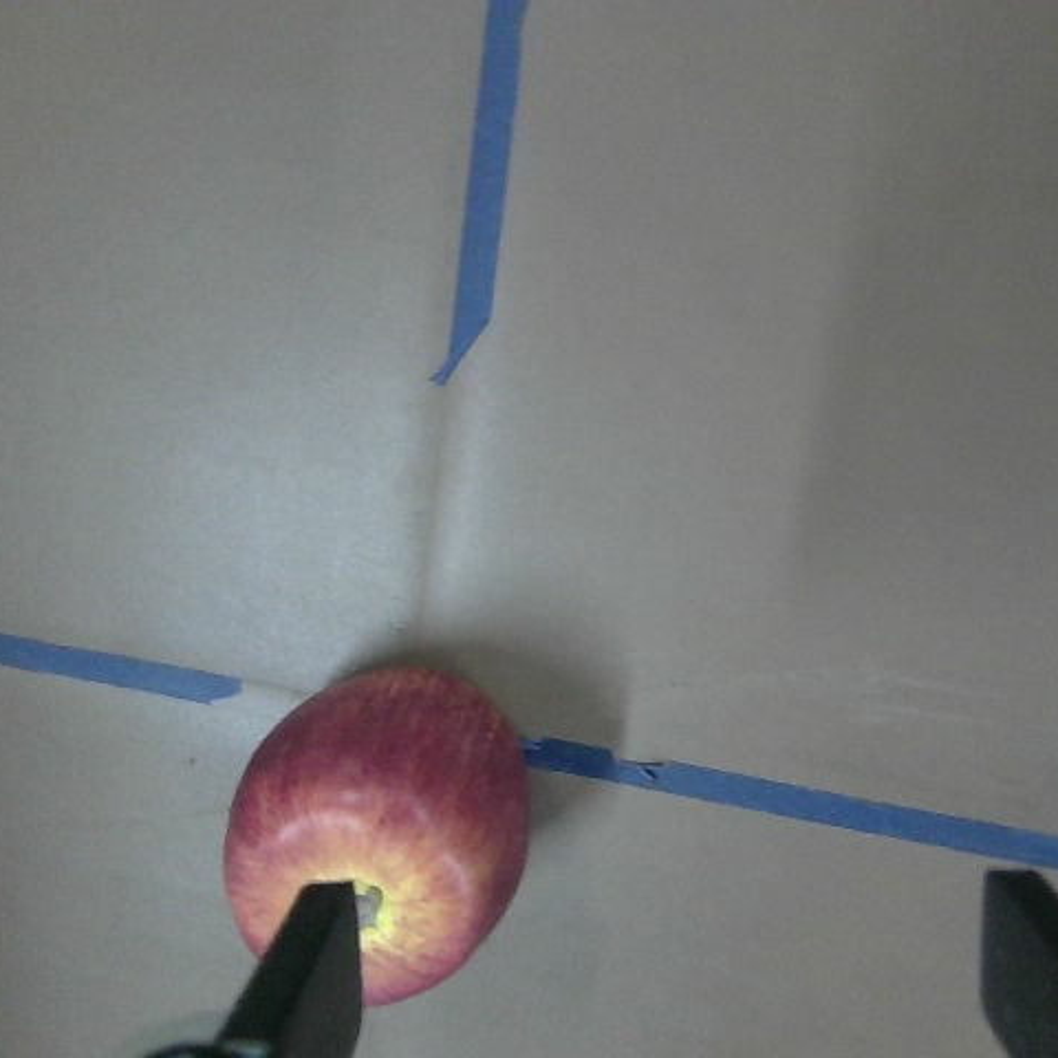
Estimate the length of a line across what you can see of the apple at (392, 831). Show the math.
True span ≈ 7.2 cm
Edge pixels: (247, 766), (516, 887)
Apparent span = √((516 - 247)² + (887 - 766)²) = 295 px
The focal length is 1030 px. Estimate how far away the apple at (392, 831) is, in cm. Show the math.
Depth = focal length · true span / apparent span = 1030 · 7.2 / 295 = 25.1 cm
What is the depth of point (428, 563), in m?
0.28
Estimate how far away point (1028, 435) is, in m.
0.26
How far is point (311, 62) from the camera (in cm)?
25.8
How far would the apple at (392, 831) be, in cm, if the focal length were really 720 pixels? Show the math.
Depth = focal length · true span / apparent span = 720 · 7.2 / 295 = 17.6 cm
